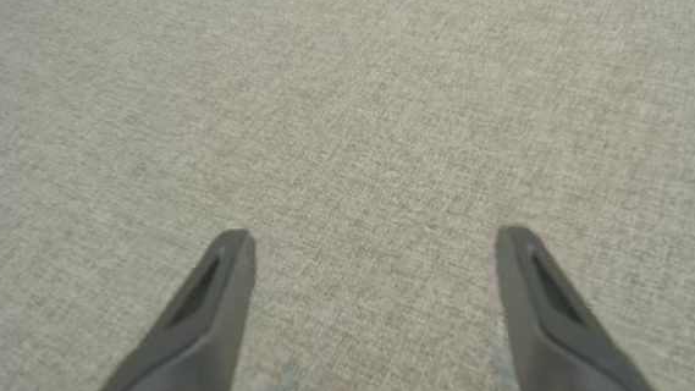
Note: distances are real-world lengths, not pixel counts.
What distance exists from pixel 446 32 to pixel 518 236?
0.386 ft

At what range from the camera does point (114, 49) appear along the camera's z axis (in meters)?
0.230

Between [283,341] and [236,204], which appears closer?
[283,341]

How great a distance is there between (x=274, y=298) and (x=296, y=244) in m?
0.016

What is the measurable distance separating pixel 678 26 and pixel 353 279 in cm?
13.1

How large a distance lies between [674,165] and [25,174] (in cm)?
19.1

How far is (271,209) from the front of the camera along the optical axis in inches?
6.46

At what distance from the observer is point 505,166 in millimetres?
159

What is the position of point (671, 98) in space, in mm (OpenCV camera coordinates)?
(89, -27, 165)

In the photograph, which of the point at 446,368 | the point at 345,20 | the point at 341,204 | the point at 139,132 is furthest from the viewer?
the point at 345,20

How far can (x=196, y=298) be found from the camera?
9.2 cm

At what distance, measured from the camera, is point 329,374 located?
13.2 cm

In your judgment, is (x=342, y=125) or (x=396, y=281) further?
(x=342, y=125)

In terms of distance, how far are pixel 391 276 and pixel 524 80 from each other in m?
0.077

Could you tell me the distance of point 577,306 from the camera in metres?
0.089

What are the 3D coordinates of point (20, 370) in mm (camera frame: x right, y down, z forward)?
(-80, 43, 148)

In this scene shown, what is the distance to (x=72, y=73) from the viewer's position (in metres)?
0.225

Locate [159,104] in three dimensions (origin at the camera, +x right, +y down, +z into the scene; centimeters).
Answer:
(-6.3, -3.0, 20.3)

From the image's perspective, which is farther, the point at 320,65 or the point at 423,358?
the point at 320,65

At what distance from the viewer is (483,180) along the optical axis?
15.7 centimetres

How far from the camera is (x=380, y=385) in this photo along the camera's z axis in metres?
0.128

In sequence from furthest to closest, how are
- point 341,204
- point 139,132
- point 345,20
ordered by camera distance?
point 345,20, point 139,132, point 341,204

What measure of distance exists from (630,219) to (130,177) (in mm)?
139
